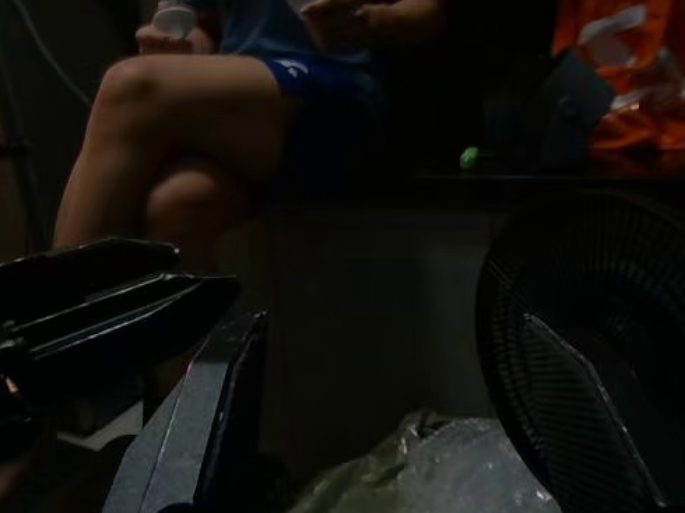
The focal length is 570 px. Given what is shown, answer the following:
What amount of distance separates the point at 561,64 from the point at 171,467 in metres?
0.873

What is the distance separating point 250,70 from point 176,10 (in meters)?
0.241

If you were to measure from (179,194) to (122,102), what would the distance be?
119 mm

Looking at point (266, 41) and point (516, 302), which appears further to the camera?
point (266, 41)

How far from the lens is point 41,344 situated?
0.177m

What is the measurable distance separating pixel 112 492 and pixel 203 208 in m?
0.646

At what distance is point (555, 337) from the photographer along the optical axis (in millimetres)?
95

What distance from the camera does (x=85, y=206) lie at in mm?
641

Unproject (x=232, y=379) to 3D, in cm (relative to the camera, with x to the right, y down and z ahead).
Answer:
(-1.6, 1.8, 8.1)

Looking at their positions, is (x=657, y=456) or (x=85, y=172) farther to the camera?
(x=85, y=172)

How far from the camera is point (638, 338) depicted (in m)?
0.492

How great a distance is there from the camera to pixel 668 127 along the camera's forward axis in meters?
0.916

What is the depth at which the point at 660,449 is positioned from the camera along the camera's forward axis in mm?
72

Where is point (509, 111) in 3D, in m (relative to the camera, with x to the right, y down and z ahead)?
(0.312, -0.271, 1.051)

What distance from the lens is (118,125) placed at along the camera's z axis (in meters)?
0.637

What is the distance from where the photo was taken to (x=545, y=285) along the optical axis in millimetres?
573

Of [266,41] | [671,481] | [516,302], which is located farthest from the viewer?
[266,41]

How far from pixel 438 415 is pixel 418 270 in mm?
249

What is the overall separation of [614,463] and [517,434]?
1.742 feet

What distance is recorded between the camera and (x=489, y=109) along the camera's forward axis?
1069 millimetres

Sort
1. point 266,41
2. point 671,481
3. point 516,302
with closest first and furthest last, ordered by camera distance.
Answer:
point 671,481 → point 516,302 → point 266,41

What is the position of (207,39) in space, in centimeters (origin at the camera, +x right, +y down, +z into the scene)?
(-22.8, -36.7, 95.8)

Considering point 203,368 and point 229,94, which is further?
point 229,94
